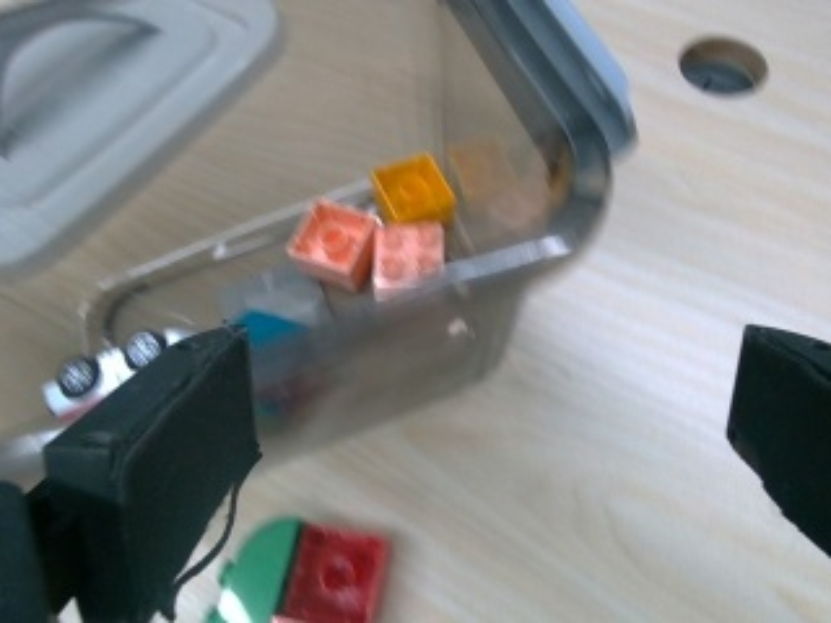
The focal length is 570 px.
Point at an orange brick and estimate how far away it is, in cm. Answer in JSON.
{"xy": [331, 240], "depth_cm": 26.5}
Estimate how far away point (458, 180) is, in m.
0.268
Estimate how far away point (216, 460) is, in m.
0.080
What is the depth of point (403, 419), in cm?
25.1
